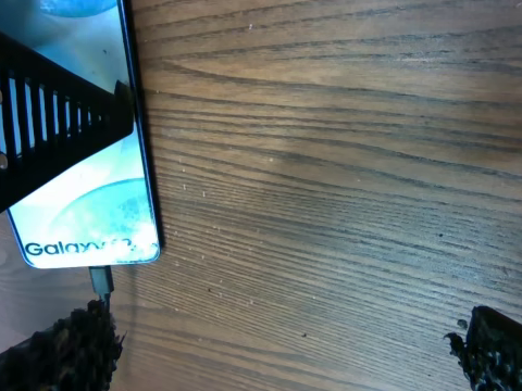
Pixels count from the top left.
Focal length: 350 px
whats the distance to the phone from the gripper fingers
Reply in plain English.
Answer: Something like 17.1 cm.
